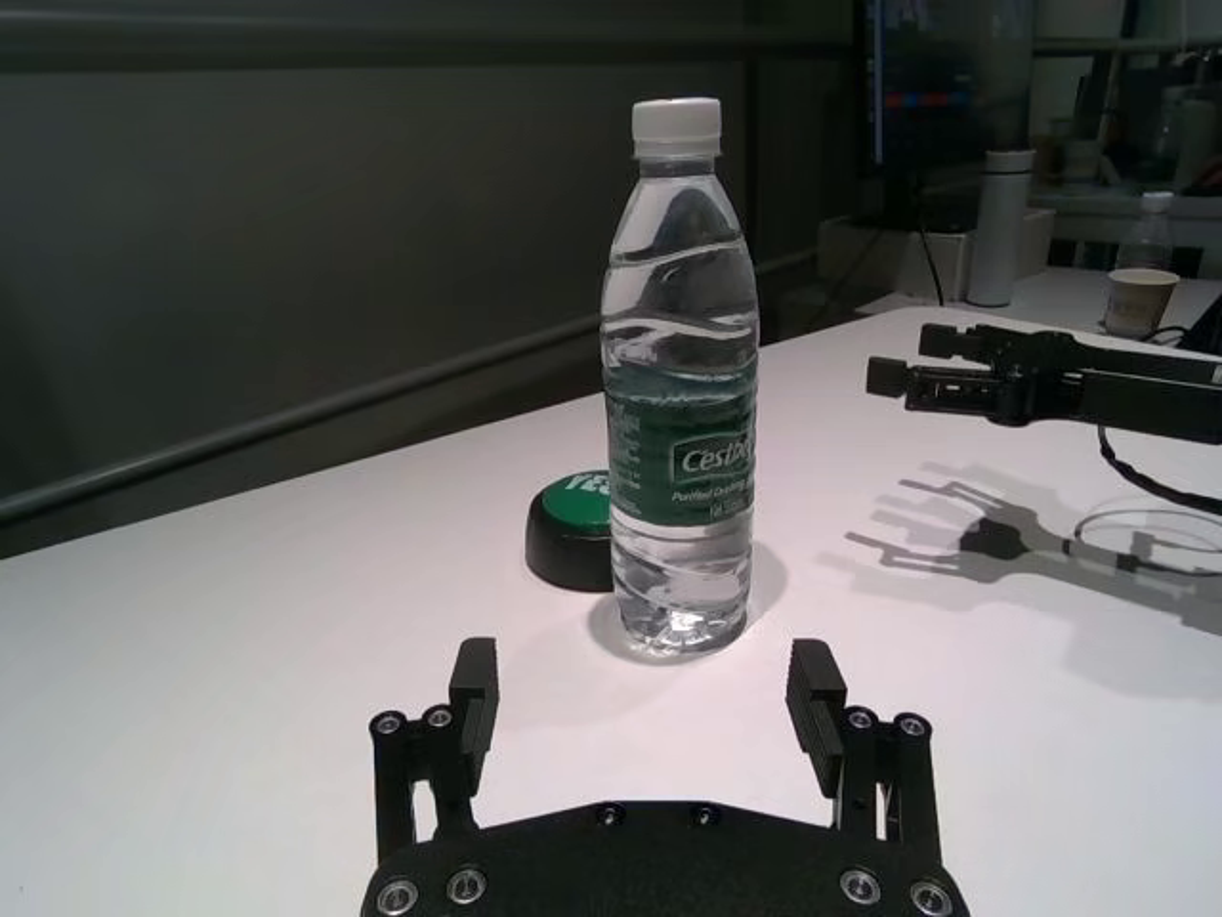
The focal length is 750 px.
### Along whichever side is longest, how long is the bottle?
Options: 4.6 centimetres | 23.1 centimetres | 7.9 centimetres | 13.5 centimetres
23.1 centimetres

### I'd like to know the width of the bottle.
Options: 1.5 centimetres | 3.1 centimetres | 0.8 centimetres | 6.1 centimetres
6.1 centimetres

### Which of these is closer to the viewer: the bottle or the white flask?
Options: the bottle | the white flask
the bottle

